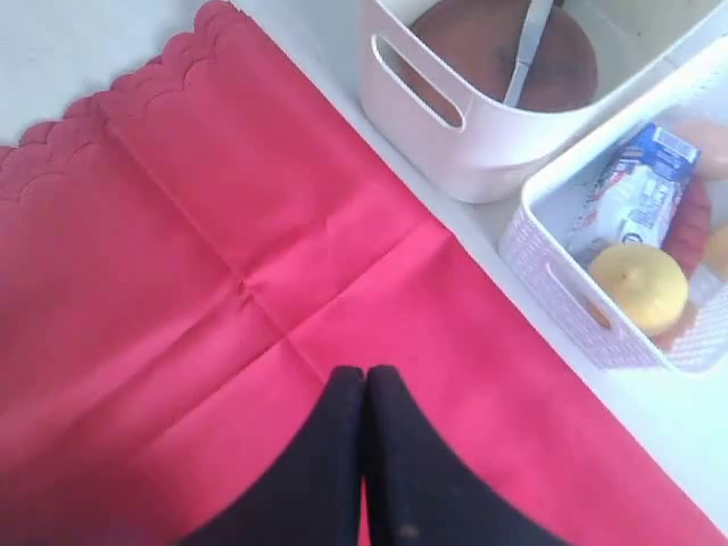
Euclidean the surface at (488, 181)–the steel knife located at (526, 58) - 12.9 cm.
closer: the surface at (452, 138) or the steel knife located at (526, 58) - The surface at (452, 138).
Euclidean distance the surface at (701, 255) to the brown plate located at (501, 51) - 21.2 cm.
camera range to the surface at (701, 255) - 39.9 cm.
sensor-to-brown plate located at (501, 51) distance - 44.9 cm.
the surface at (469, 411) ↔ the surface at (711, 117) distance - 29.0 cm.
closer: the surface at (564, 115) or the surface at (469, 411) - The surface at (564, 115).
